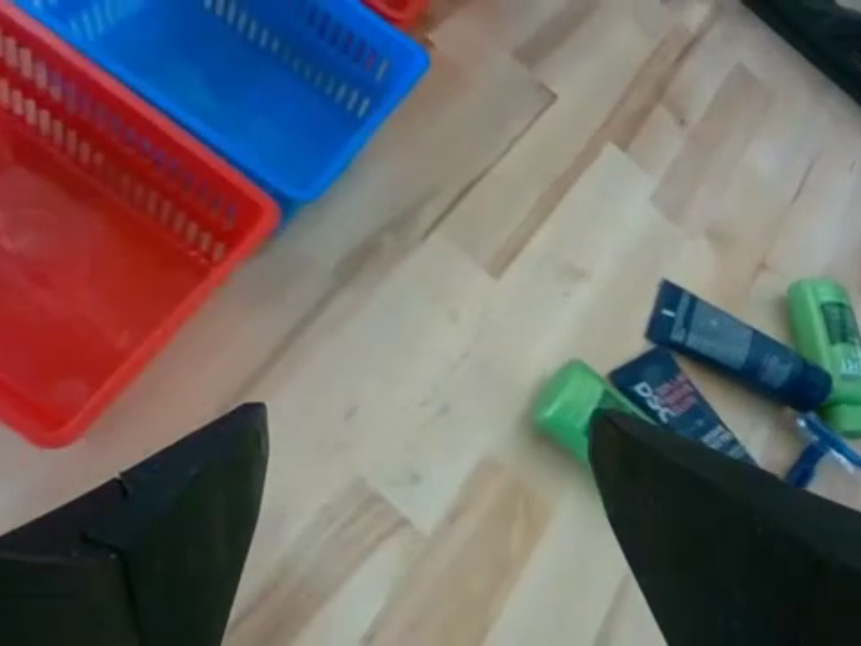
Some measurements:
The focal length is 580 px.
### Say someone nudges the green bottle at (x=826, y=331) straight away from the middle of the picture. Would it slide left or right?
Right

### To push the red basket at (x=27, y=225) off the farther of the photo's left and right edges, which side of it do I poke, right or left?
Left

